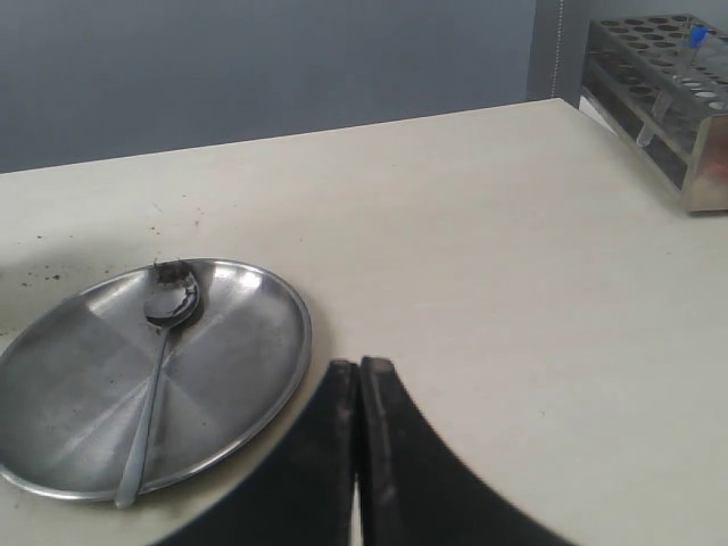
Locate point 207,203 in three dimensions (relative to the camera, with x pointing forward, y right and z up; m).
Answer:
(0.551, -0.152, 0.044)

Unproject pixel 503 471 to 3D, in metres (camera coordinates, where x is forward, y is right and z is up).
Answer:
(0.296, 0.074, -0.117)

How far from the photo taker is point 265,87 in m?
0.923

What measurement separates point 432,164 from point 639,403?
0.327 meters

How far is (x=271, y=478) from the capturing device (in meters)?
0.073

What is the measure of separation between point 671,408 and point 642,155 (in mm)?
299

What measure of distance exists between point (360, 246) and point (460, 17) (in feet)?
2.002

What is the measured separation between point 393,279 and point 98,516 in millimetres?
242

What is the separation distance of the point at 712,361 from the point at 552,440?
12.3 centimetres

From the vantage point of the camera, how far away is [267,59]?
0.901 metres

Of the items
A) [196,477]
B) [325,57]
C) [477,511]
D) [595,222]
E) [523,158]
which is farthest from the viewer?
[325,57]

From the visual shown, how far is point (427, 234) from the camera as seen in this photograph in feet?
1.576

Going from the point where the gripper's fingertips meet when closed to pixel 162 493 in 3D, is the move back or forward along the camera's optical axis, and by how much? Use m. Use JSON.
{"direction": "forward", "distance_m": 0.177}

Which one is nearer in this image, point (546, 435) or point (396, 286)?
point (546, 435)

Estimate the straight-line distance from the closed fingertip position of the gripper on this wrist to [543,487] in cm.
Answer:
21.1

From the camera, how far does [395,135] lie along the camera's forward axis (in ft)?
2.135

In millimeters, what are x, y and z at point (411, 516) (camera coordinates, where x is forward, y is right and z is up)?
(64, 6, -30)

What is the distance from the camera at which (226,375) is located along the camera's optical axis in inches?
14.12

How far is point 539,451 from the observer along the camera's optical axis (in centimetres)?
30.4

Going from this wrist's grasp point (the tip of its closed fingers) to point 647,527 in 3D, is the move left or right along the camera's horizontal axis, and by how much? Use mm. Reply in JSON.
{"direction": "right", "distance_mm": 135}

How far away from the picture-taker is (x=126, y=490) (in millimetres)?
276

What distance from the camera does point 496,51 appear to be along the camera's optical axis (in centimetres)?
96.8

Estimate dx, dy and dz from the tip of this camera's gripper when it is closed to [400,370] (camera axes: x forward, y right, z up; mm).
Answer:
(237, 25, -46)

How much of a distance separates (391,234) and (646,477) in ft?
0.862

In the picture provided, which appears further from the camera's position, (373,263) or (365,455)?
(373,263)

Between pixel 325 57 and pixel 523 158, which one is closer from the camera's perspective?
pixel 523 158

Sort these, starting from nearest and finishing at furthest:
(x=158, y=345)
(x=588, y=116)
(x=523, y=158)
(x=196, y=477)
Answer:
1. (x=196, y=477)
2. (x=158, y=345)
3. (x=523, y=158)
4. (x=588, y=116)
